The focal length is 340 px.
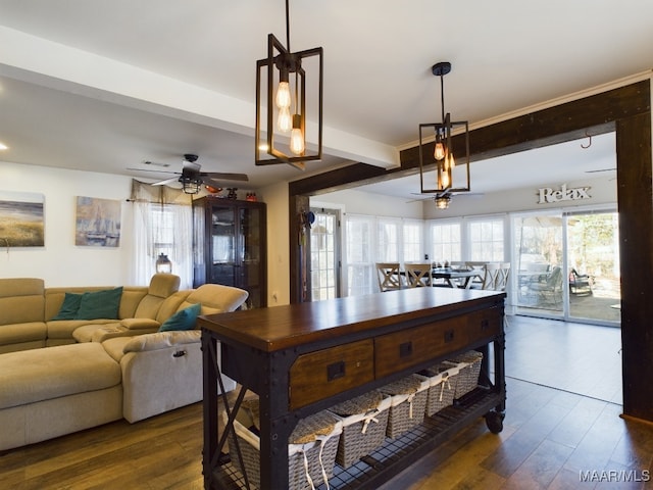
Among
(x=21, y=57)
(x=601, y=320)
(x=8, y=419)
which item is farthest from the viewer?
(x=601, y=320)

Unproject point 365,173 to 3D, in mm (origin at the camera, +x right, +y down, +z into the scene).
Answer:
(485, -888, 4199)

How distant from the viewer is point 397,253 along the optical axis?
738cm

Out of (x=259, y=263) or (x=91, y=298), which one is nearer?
(x=91, y=298)

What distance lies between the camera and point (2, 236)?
423 cm

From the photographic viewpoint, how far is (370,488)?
59.1 inches

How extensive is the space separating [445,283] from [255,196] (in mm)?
3583

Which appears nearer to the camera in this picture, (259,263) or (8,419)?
(8,419)

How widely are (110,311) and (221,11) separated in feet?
12.5

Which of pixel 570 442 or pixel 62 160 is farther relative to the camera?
pixel 62 160

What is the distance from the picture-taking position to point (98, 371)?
249 centimetres

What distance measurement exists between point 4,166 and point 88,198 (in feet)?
3.00

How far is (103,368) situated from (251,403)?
1.50 m

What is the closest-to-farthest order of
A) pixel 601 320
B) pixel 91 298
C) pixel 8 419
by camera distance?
pixel 8 419
pixel 91 298
pixel 601 320

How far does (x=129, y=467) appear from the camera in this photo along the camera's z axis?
201cm

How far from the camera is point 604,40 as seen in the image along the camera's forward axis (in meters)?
2.01

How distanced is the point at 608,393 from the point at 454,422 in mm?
1895

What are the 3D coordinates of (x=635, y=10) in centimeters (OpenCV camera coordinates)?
(160, -122, 177)

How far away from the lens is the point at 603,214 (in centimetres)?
550

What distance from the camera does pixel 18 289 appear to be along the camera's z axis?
4031 mm

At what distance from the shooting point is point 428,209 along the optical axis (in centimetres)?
794

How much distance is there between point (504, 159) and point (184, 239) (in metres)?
4.83

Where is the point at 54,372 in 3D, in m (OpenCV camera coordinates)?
(-1.88, 0.88, 2.36)
